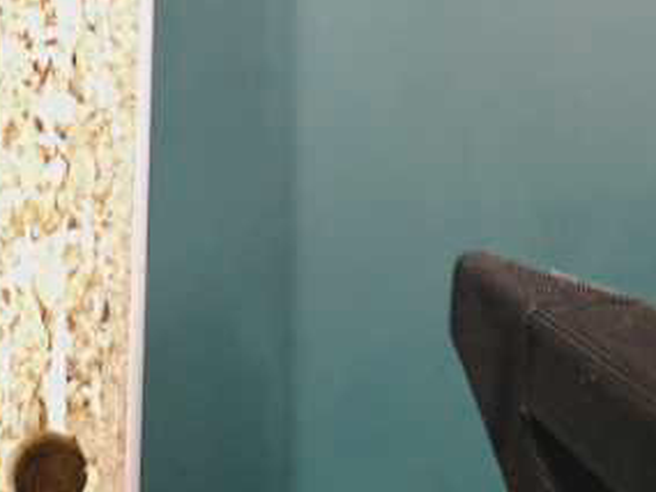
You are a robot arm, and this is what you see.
How far is point 601,166 from where the picture was taken? Reply in plain English.
19.9 cm from the camera.
Nearer to camera: point 401,194, or point 70,182? Reply in plain English.
Point 70,182, I think.
Judging by depth only, is point 348,472 nearer to the viewer than point 565,481? (yes/no)
No
the camera and point 295,31 less than 50 cm apart? (yes/no)
Yes
please estimate depth for point 231,150
Reply in plain English.
19.3 cm from the camera.
Calculate the distance from point 565,481 to point 601,166. Reply in plain English.
Roughly 6.9 cm.
